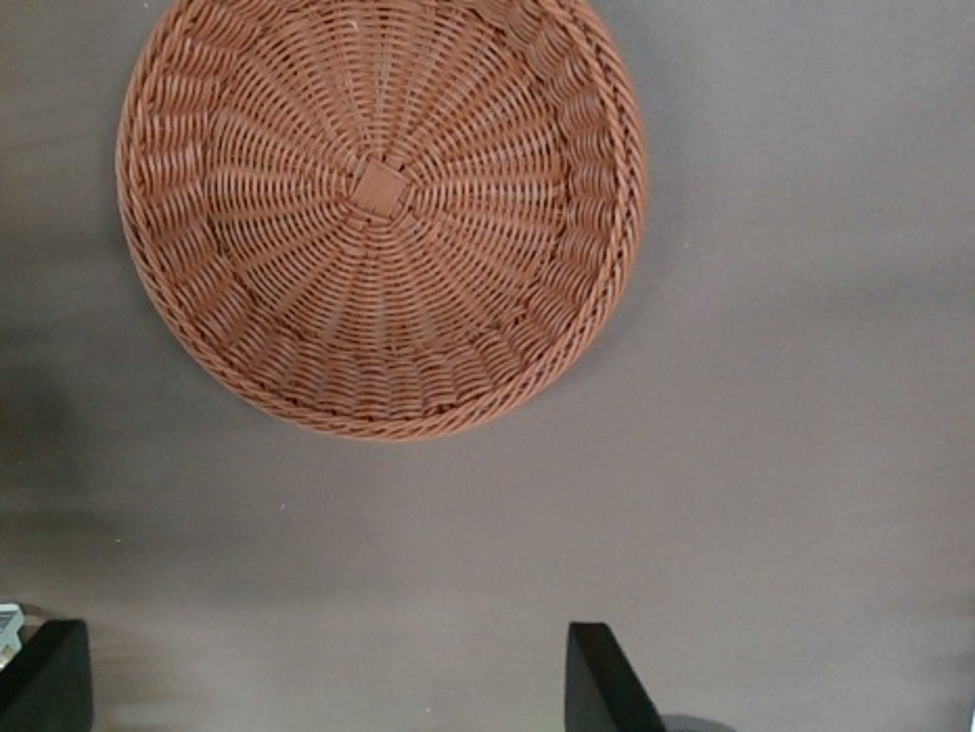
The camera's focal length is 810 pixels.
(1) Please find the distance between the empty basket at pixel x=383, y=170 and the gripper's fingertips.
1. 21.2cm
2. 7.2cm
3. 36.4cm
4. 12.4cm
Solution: 3.
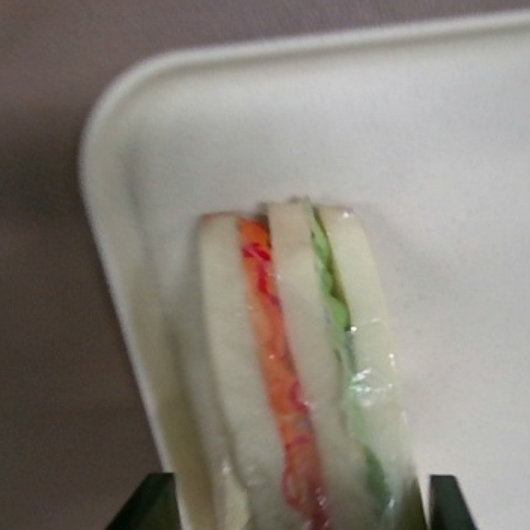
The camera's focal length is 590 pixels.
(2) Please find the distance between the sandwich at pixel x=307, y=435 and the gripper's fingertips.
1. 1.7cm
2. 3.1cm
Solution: 2.
